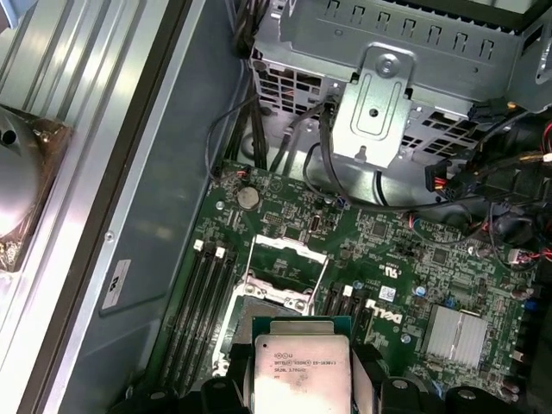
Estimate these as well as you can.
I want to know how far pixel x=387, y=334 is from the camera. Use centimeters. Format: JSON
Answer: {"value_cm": 30.0}
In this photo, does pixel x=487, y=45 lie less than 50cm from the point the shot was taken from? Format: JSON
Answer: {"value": true}
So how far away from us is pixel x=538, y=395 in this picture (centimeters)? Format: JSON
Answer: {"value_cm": 26.6}
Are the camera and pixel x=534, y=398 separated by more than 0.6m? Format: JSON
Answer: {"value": false}
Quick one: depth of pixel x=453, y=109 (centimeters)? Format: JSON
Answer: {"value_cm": 23.9}
